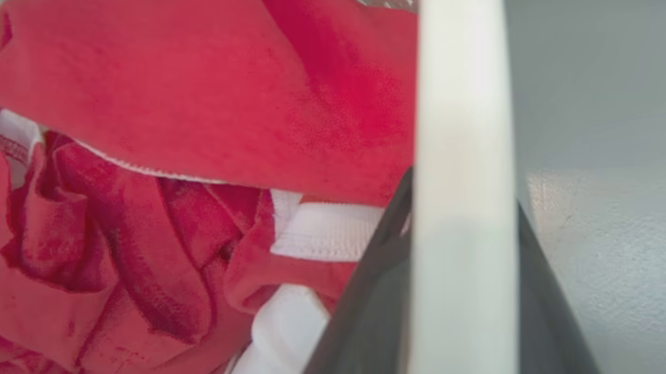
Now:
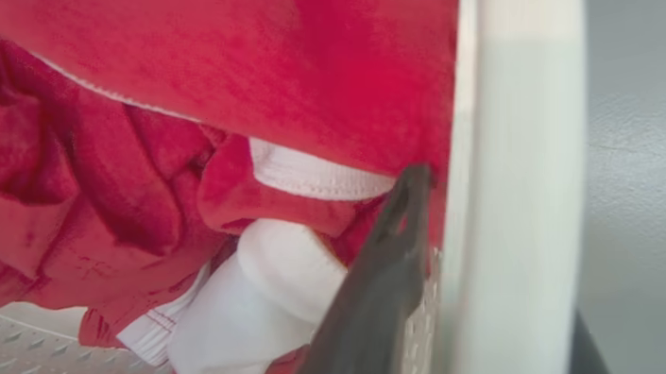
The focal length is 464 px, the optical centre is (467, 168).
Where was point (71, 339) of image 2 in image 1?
out of view
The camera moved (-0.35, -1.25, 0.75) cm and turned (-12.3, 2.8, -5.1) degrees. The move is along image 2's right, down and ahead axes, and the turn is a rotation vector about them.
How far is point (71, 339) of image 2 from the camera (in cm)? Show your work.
Match in image 1: out of view, so can't triangulate
Estimated depth ≈ 18.9 cm
